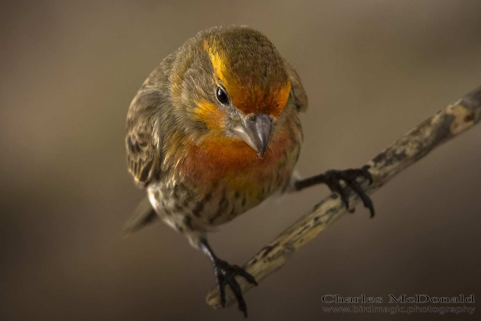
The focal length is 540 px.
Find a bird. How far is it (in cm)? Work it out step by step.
Position in the image: (219, 138)
Edges: (221, 304), (238, 27)
Size in the image = sqrt((238 - 221)^2 + (304 - 27)^2) = 278 px
True size ≈ 7.0 cm
Distance = focal length * true size / size in the image = 540 * 7.0 / 278 = 13.6 cm
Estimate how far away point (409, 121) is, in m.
0.181
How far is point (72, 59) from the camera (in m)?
0.178
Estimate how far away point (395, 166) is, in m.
0.139
